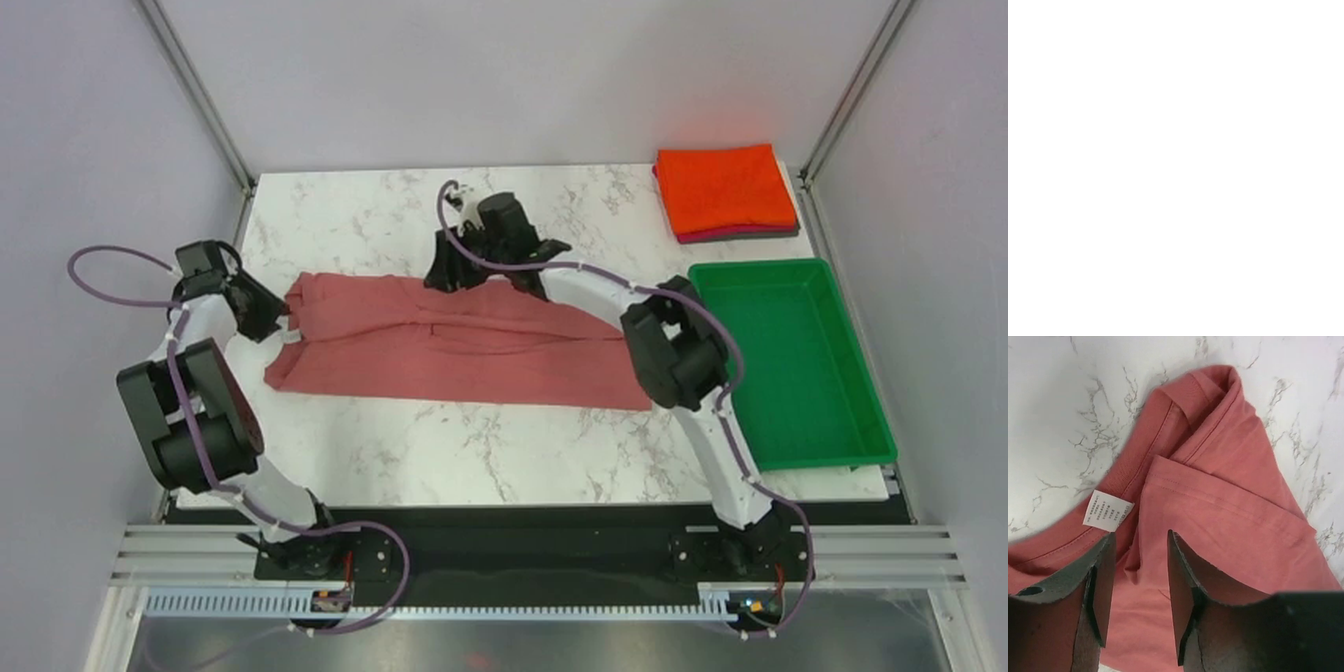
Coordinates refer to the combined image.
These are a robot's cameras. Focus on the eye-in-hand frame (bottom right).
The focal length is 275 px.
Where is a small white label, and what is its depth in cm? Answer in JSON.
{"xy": [1107, 509], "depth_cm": 19.7}
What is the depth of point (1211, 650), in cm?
6.0
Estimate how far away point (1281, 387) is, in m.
0.232
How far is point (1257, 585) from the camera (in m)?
0.285
